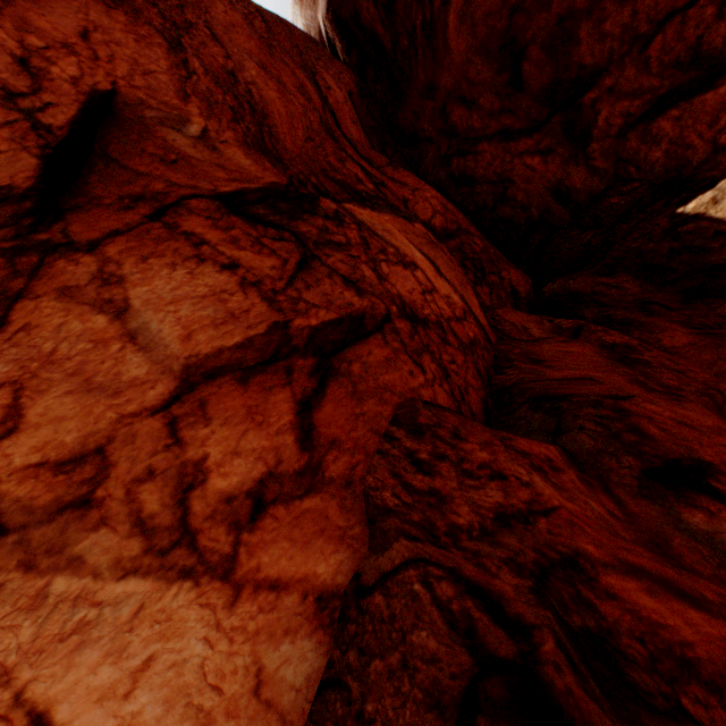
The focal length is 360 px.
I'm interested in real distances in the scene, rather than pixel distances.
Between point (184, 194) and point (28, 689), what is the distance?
394cm

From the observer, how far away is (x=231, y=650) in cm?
196

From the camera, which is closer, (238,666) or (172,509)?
(238,666)

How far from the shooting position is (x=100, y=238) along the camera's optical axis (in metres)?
3.20

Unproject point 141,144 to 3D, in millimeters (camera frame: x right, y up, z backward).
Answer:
(-2537, 2498, -4152)

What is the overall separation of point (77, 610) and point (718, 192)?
9.33m

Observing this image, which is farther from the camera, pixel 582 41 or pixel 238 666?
pixel 582 41

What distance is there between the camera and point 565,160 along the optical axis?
8.41m

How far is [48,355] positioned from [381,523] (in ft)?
8.55

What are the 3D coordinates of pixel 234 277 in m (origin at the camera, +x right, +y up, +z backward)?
(-1.17, 0.78, -3.29)

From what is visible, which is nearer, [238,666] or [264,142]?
[238,666]

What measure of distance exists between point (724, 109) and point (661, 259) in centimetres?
310

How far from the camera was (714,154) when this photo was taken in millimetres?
7129

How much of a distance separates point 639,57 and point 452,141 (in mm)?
3894

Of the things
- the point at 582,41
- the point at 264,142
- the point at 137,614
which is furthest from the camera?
the point at 582,41

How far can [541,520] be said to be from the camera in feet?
6.98

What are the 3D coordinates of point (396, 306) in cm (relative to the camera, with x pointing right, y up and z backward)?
(37, 63, -405)

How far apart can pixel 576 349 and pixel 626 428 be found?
7.94 feet

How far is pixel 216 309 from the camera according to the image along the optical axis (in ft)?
10.00

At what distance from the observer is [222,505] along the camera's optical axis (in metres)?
2.27

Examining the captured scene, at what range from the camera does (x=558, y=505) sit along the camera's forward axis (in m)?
2.15

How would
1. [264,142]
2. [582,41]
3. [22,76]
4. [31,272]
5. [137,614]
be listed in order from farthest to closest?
[582,41] → [264,142] → [22,76] → [31,272] → [137,614]

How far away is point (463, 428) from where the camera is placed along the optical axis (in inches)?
111
